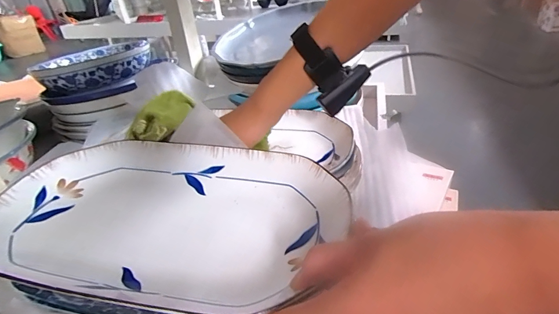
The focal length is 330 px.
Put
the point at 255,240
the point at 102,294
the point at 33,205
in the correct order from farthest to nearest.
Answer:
1. the point at 33,205
2. the point at 255,240
3. the point at 102,294

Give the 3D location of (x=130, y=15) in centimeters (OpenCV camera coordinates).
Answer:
(-106.2, -101.1, 250.9)

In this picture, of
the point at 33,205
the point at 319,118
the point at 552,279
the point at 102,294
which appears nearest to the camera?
the point at 552,279

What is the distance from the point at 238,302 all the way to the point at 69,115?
586 millimetres

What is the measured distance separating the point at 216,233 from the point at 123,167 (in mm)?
141

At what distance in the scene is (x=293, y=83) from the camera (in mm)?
378

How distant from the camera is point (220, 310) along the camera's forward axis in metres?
0.213

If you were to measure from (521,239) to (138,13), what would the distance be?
2.895m

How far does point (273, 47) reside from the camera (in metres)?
0.709

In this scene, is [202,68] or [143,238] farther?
[202,68]

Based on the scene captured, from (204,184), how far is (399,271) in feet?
0.742

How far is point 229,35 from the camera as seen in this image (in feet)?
2.181

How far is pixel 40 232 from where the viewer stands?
11.64 inches

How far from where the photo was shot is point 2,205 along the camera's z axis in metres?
0.298

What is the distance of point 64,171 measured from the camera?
0.345m

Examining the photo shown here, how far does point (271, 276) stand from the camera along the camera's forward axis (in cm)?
23.7

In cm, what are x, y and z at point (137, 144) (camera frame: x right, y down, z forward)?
(-15.3, -1.3, 37.2)

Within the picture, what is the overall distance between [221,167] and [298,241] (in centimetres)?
11.9

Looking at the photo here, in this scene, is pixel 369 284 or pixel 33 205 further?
pixel 33 205

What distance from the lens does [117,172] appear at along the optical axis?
358mm

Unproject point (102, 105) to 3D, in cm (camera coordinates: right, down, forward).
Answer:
(-32.1, -9.3, 63.5)

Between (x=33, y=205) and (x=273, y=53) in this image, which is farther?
(x=273, y=53)

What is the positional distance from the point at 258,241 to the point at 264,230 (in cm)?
1.1
